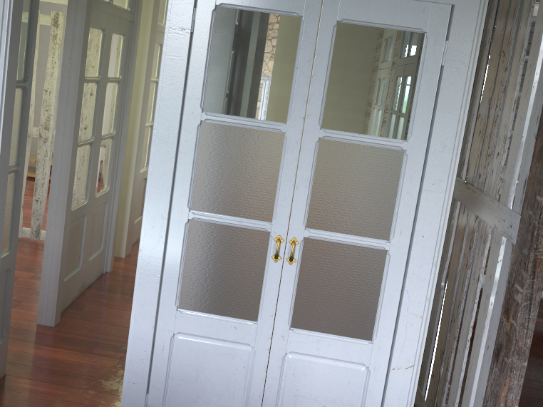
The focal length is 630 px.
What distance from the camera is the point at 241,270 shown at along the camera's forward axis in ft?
9.11

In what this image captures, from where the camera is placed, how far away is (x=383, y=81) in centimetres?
259

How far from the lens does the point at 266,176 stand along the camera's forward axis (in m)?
2.69

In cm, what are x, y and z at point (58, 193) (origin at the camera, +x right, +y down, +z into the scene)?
(-136, -6, 397)

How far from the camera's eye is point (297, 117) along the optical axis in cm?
262

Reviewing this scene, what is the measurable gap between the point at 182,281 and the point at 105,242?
2.58 meters

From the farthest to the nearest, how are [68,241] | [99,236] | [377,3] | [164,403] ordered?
[99,236], [68,241], [164,403], [377,3]

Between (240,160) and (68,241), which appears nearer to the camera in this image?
(240,160)

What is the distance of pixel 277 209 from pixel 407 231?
55 cm

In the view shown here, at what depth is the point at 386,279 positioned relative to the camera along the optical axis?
2736 mm

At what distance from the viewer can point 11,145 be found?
10.1 feet

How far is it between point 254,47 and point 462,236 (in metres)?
1.54

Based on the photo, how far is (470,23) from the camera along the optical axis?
2.51 meters

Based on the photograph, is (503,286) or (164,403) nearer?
(503,286)

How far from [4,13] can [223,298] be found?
5.09 ft

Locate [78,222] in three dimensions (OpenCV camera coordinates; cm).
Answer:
(-137, 13, 445)

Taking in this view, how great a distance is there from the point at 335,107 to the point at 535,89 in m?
0.82

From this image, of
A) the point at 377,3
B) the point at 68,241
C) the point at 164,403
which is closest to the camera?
the point at 377,3

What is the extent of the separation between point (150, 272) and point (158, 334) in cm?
29

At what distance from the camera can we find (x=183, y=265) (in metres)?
2.79

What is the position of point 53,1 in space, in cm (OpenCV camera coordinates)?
(-190, -176, 532)

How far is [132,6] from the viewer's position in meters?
4.84

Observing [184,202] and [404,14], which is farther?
[184,202]
